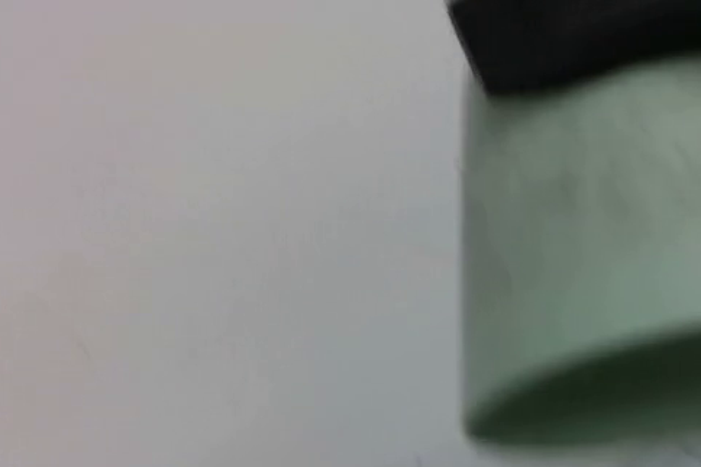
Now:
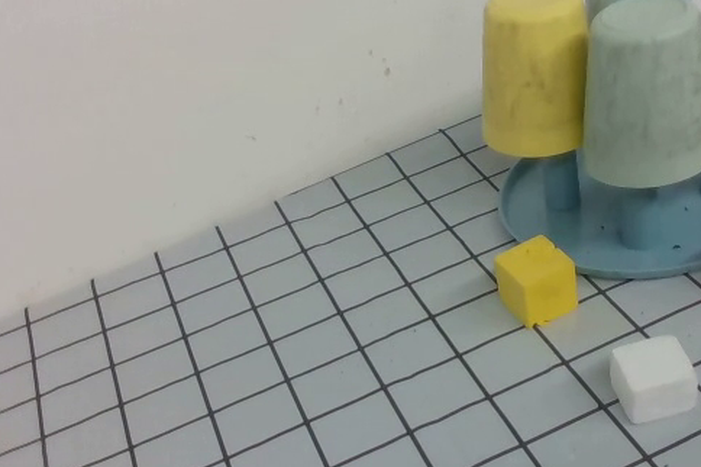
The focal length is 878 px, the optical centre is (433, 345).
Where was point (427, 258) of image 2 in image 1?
out of view
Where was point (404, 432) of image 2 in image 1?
out of view
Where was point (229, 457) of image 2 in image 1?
out of view
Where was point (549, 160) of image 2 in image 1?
out of view
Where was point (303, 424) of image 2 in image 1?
out of view
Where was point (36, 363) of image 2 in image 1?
out of view
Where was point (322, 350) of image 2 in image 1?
out of view
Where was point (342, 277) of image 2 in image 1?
out of view
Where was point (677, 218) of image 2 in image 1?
out of view
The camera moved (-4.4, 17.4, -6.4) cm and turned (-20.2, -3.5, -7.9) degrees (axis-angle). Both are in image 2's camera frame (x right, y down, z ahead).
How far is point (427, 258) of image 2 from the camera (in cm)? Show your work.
Same point in image 1: out of view, so can't triangulate
Depth: about 60.2 cm
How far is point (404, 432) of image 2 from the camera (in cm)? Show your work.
Same point in image 1: out of view, so can't triangulate
Depth: about 48.4 cm
